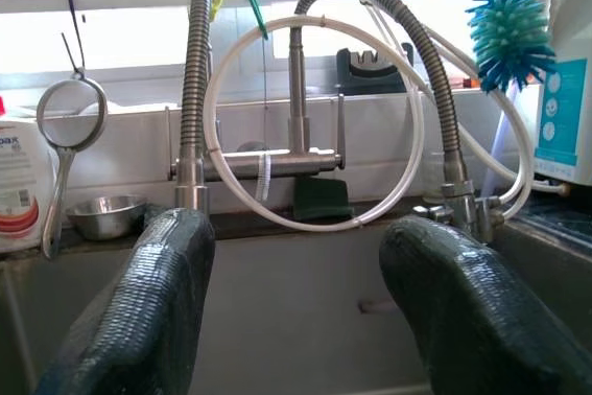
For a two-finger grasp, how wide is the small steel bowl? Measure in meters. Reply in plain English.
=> Maybe 0.073 m.
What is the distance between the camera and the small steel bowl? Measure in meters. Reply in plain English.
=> Estimated at 0.426 m.
